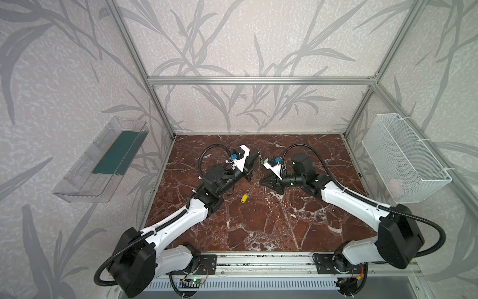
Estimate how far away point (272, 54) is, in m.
0.887
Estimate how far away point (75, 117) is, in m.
0.595
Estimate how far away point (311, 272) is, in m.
0.740
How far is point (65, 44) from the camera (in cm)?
56.1
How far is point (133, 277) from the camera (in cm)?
39.7
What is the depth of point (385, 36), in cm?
82.8
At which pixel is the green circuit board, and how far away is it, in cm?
(196, 280), 71.8 cm
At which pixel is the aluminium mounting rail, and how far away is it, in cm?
(243, 265), 76.9 cm
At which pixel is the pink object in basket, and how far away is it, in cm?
(396, 187), 74.5 cm
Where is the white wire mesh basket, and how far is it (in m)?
(408, 178), 0.771 m
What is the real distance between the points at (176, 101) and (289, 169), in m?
0.786
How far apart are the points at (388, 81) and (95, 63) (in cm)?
127.7
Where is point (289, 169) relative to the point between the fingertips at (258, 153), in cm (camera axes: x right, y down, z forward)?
11.7, 6.1, 0.0
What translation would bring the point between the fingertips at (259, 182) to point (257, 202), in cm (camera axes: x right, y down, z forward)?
-0.4, 13.2, 16.4
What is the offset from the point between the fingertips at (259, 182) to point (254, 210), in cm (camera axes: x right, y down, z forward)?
-2.0, 16.5, 13.8
